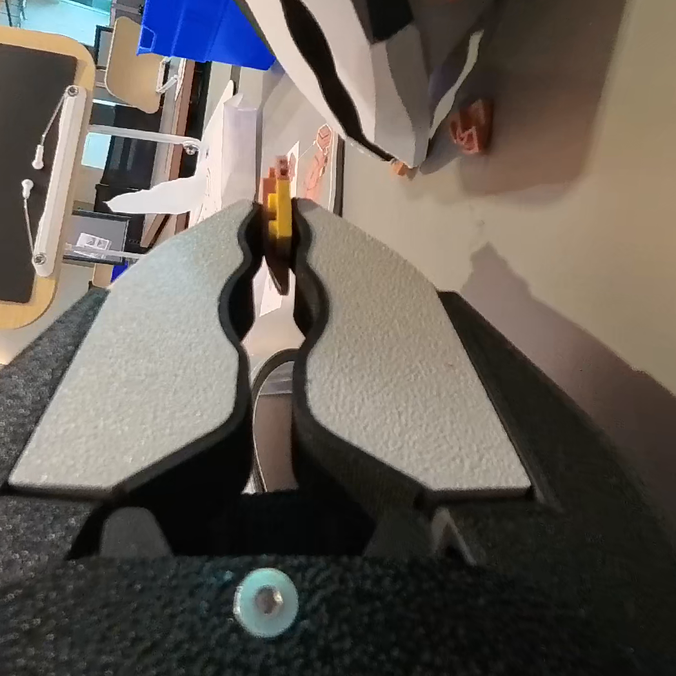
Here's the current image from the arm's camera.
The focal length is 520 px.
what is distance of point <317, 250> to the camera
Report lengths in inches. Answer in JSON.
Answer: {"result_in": 4.1}
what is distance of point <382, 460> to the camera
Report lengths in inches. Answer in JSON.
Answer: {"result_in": 2.8}
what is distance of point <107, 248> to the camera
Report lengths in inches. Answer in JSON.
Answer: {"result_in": 89.8}
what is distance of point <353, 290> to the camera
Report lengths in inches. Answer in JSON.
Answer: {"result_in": 3.8}
